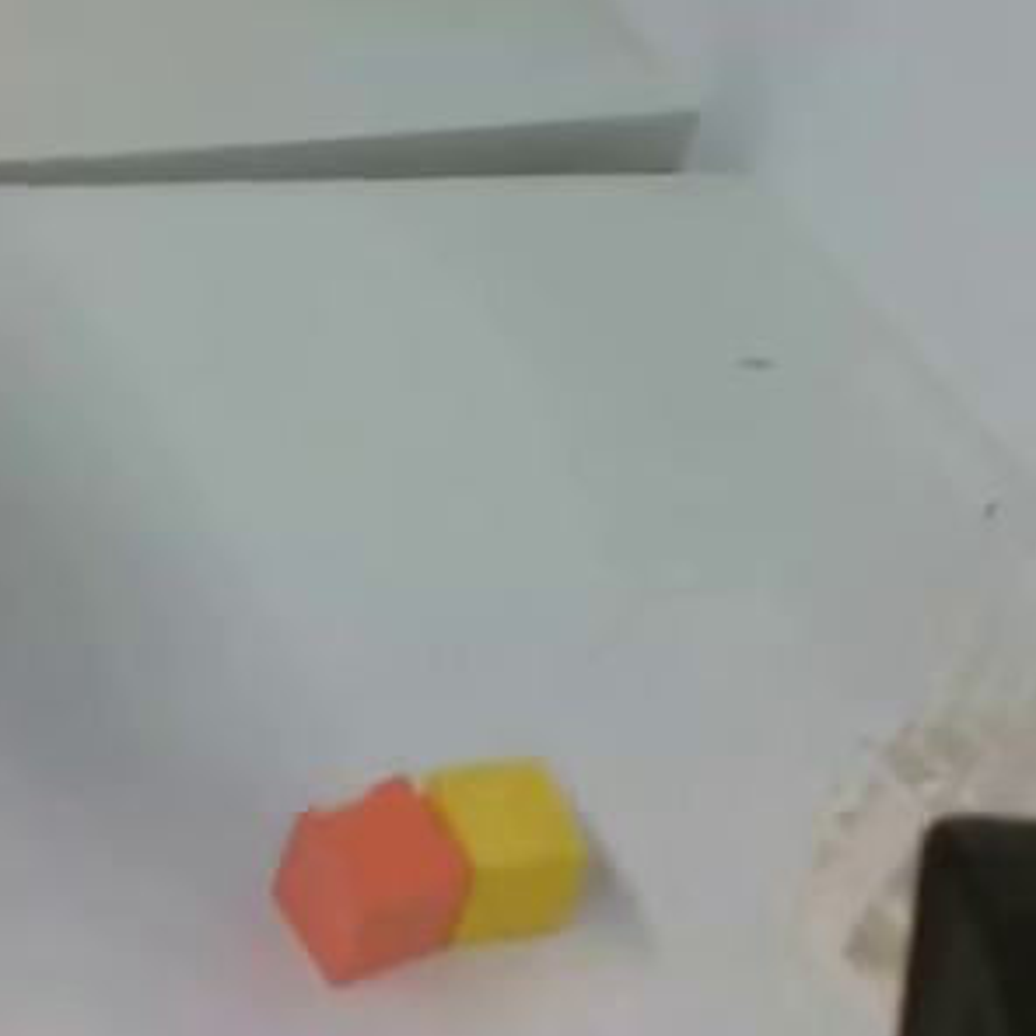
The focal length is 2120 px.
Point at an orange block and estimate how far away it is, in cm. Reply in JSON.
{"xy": [376, 873], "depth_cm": 56.7}
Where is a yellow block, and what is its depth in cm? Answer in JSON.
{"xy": [509, 817], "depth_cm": 59.5}
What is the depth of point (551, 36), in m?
1.079
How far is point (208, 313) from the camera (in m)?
0.823
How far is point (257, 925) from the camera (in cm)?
58.9
